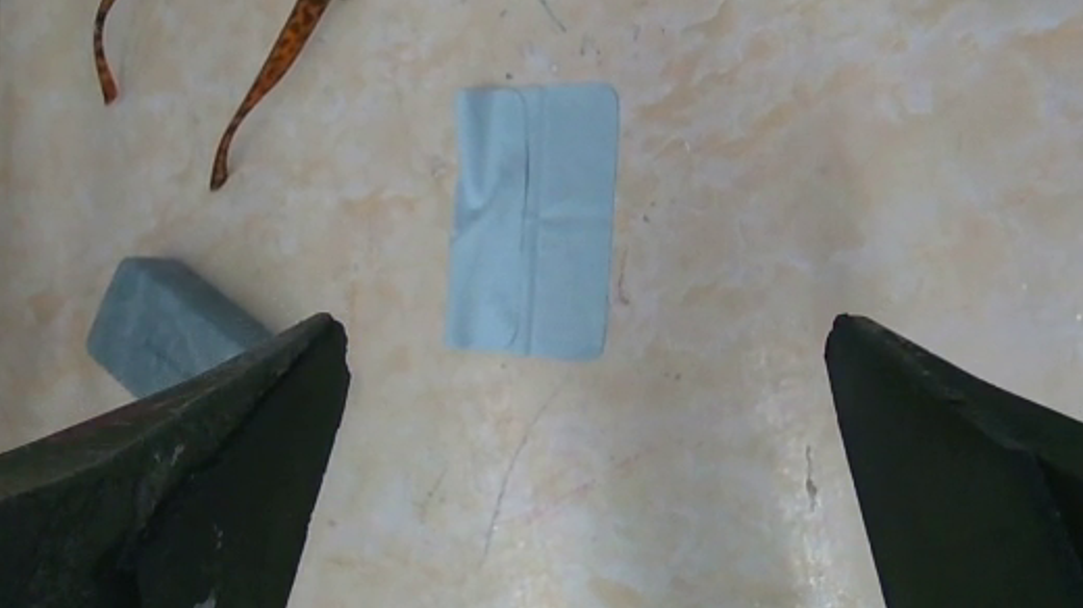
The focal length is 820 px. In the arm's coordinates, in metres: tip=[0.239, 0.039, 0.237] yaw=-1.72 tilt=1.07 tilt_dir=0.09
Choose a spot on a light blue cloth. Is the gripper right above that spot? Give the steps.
Light blue cloth: at (536, 196)
Where the gripper would land: (801, 337)
Offset right in the image ≈ -0.131 m
Offset up in the image ≈ 0.070 m
Image right, in the arm's axes = (cos(yaw), sin(yaw)) = (cos(-1.72), sin(-1.72)) = (-0.149, -0.989)
Image up, in the arm's axes = (-sin(yaw), cos(yaw)) = (0.989, -0.149)
Move = offset right × image right + offset up × image up = -0.131 × (-0.149, -0.989) + 0.070 × (0.989, -0.149) = (0.089, 0.119) m
Goal = tip + move = (0.239, 0.039) + (0.089, 0.119) = (0.328, 0.158) m
Distance to move = √(0.089² + 0.119²) = 0.149 m
Lined up (within 0.02 m)? 0.149 ≥ 0.02, so no
